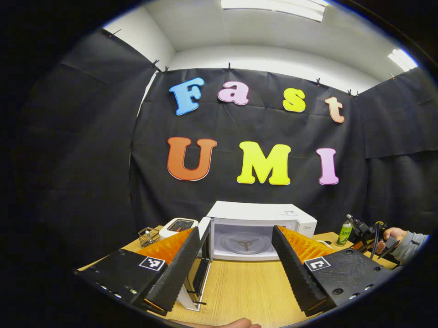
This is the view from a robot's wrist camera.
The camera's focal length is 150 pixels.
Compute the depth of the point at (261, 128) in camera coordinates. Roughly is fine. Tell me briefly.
It's about 88 cm away.

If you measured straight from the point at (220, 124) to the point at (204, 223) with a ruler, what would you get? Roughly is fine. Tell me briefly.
I'd say 68 cm.

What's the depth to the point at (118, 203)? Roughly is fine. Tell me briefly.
The point at (118, 203) sits about 72 cm away.

